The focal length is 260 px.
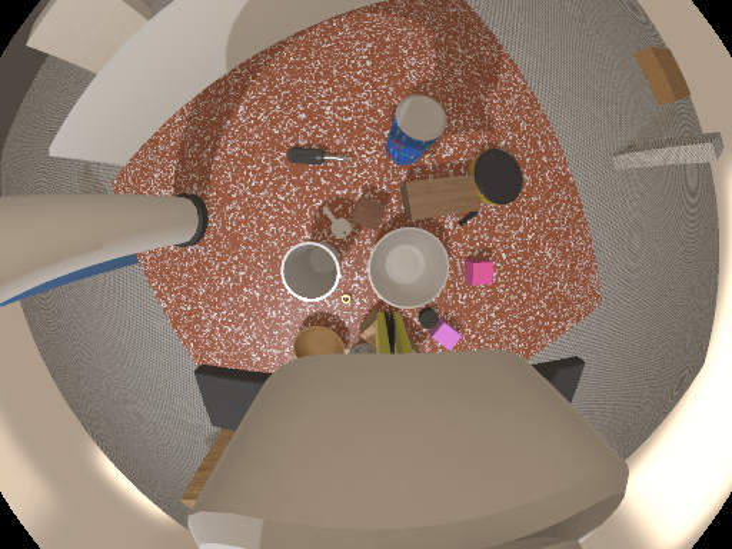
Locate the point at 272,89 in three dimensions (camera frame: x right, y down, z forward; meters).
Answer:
(-0.149, -0.295, 0.332)

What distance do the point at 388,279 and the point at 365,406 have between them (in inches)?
13.77

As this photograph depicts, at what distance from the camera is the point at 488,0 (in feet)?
2.910

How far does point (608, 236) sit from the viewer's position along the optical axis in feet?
3.929

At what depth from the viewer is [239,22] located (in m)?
0.266

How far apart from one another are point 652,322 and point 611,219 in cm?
128.0

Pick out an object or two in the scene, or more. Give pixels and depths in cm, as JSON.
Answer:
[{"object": "key", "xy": [338, 225], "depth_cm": 37.6}, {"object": "cup", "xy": [310, 270], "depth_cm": 37.6}, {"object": "bowl", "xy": [408, 268], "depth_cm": 38.9}, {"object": "can", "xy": [415, 129], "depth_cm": 22.9}, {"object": "block", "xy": [439, 196], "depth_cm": 32.1}, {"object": "cap", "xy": [428, 318], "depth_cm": 39.2}]

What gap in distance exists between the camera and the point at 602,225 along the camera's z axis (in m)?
1.183

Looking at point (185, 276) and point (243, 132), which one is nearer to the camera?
point (243, 132)

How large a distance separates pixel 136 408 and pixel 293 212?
247.9 cm

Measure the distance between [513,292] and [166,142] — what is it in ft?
2.210

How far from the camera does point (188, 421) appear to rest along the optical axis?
144.7 cm

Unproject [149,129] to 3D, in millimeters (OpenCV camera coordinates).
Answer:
(-471, -315, 376)

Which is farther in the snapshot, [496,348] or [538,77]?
[538,77]

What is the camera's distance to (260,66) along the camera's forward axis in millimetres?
322

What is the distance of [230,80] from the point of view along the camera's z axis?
0.325m

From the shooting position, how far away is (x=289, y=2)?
27.2cm

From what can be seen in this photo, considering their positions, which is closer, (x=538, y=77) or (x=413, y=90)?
(x=413, y=90)
